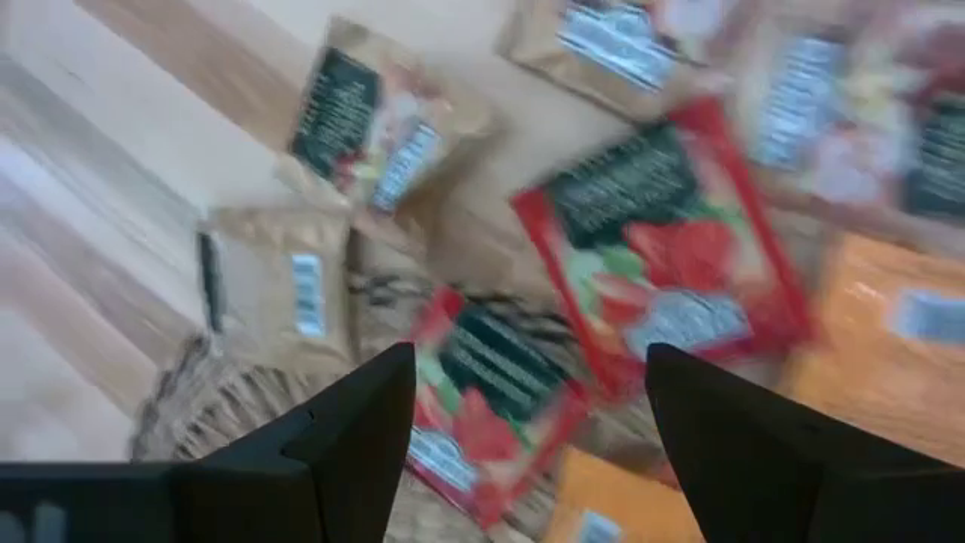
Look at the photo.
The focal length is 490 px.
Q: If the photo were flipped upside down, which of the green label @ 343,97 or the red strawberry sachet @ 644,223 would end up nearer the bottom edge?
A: the green label
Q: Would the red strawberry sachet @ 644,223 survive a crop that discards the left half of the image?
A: yes
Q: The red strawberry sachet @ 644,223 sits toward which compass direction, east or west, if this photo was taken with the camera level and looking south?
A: west
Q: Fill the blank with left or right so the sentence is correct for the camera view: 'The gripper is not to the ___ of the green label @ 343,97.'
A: left
